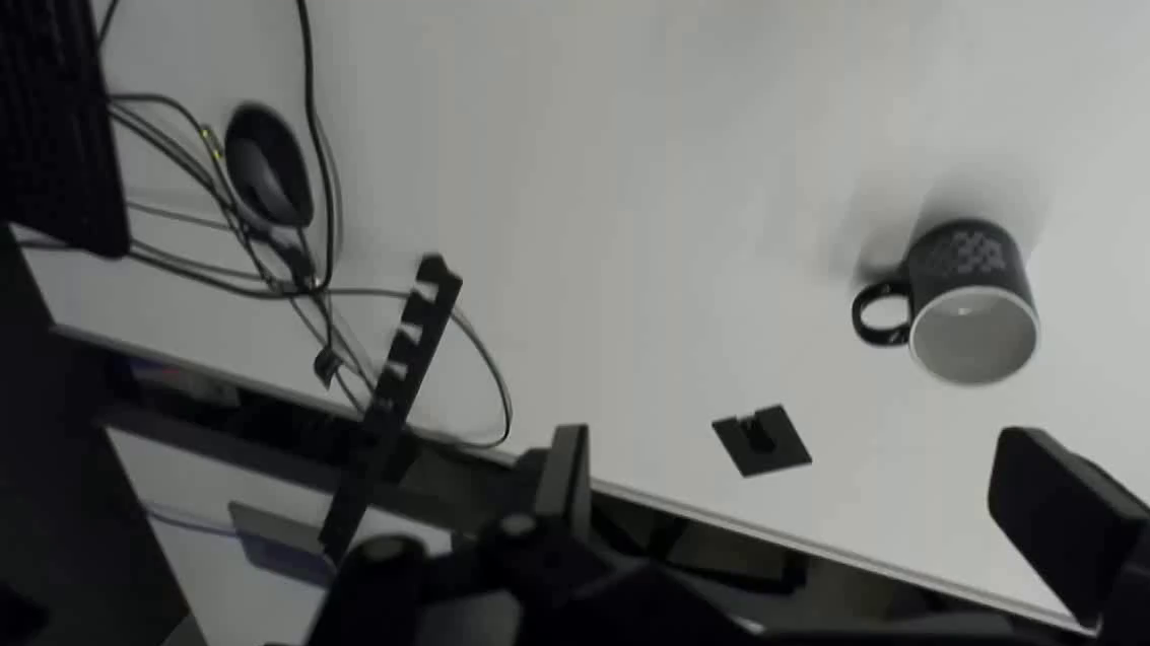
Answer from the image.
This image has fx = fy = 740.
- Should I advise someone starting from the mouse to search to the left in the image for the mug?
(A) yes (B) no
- (B) no
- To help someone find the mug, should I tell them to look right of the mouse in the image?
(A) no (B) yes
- (B) yes
